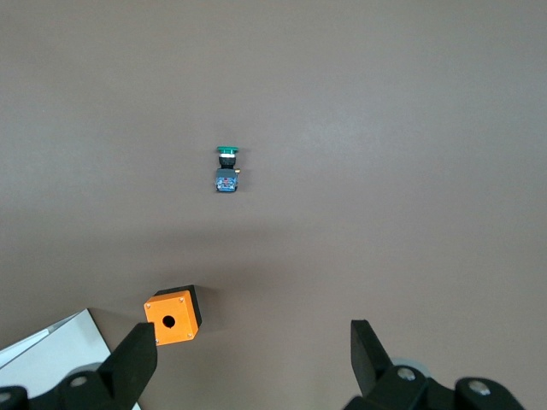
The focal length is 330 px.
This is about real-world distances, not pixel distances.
| distance from point x=162, y=291 to point x=532, y=137 | 71.5 centimeters |
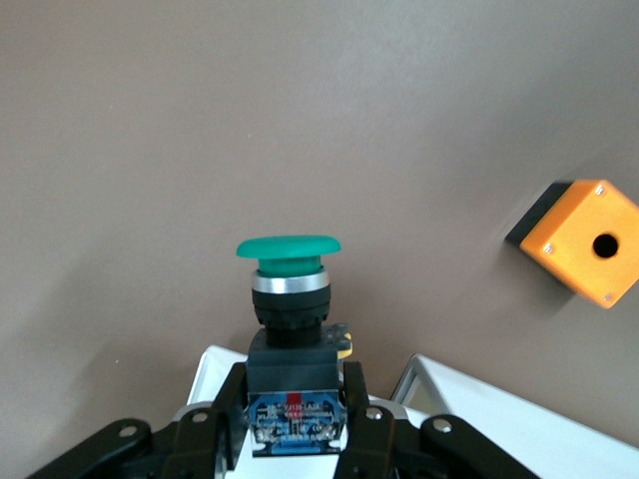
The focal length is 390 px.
| distance from point x=360, y=303 to point x=110, y=186 | 26.2 centimeters |
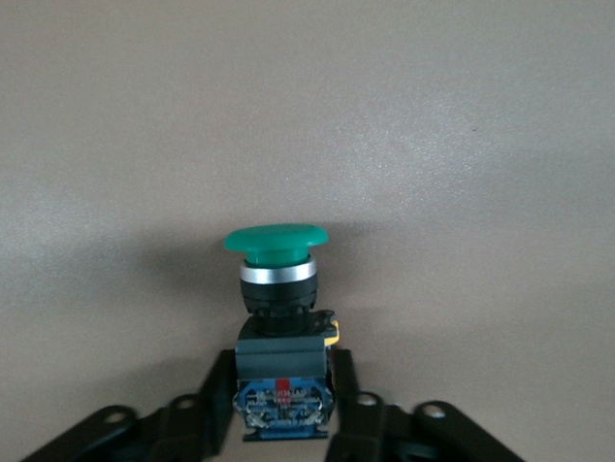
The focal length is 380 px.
| distance from point x=124, y=193 to point x=100, y=346 | 6.7 centimeters |
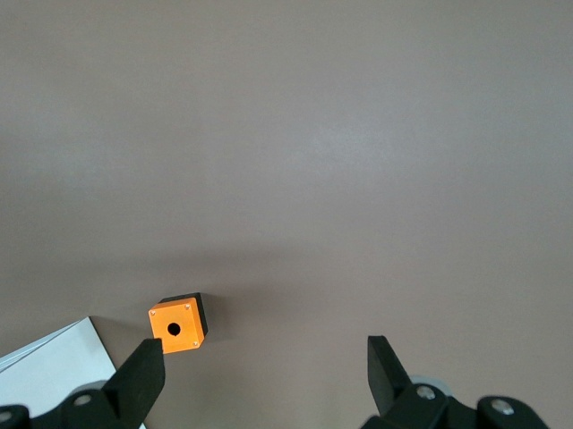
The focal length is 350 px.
| distance from point x=84, y=299 to point x=462, y=323 | 68.8 centimeters |
